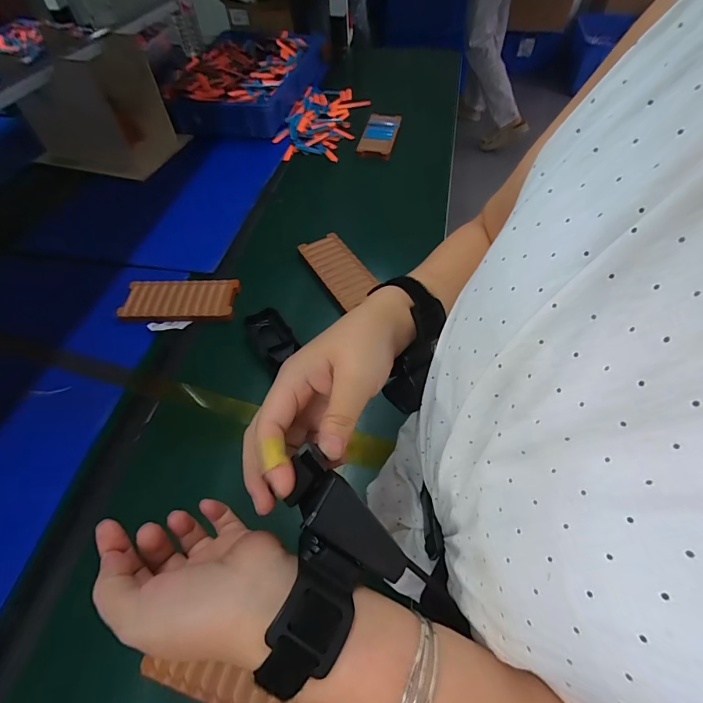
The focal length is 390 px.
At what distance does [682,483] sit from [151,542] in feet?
0.882

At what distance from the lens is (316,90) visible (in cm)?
107.9

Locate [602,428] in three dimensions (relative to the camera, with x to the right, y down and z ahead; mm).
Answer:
(98, 30, 153)

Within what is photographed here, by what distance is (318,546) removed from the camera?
0.707 feet

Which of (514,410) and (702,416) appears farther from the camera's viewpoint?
(514,410)

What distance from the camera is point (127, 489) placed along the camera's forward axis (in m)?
0.484

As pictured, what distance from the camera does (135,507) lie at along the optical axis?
0.482 m

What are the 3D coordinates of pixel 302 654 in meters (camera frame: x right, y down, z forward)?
(-0.023, 0.141, 0.182)

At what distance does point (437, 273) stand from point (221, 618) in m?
0.275

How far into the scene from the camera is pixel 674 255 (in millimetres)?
143

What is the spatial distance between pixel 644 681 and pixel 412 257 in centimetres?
204.8

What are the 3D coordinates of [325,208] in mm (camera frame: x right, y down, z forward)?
(-101, -559, 1536)

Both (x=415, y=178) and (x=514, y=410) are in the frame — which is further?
(x=415, y=178)

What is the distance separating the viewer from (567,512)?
0.518ft

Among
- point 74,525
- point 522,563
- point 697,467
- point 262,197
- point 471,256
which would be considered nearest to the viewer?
point 697,467

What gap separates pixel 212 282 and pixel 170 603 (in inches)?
20.43

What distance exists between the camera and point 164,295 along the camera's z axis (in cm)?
61.7

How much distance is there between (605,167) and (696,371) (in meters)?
0.101

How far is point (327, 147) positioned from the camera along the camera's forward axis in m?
0.911

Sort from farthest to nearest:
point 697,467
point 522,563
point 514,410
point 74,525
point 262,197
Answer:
point 262,197
point 74,525
point 514,410
point 522,563
point 697,467

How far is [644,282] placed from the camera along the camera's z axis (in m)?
0.150

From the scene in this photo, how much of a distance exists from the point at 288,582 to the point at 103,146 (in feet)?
3.610
